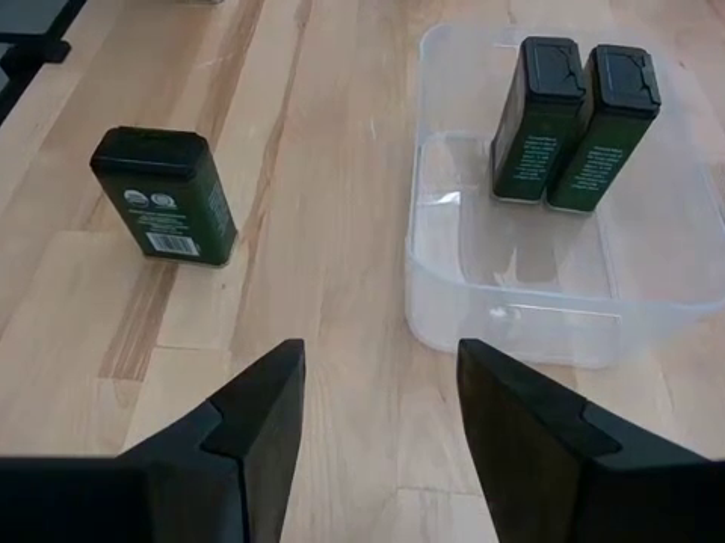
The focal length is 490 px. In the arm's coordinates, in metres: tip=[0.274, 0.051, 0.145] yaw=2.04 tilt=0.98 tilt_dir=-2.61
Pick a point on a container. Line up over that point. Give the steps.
Container: at (494, 270)
Spot straight below the gripper: (383, 493)
Gap right in the image ≈ 0.075 m
Gap up in the image ≈ 0.126 m
Image right, in the arm's axes = (cos(yaw), sin(yaw)) = (cos(2.04), sin(2.04)) = (-0.452, 0.892)
Image up, in the arm's axes = (-sin(yaw), cos(yaw)) = (-0.892, -0.452)
Move = gap right * image right + gap up * image up = 0.075 * (-0.452, 0.892) + 0.126 * (-0.892, -0.452) = (-0.146, 0.010) m
Target = tip + move = (0.274, 0.051) + (-0.146, 0.010) = (0.128, 0.061) m
Length of the move = sqrt((-0.146)^2 + 0.010^2) = 0.146 m
Already lined up (within 0.02 m)? 0.146 >= 0.02, so no
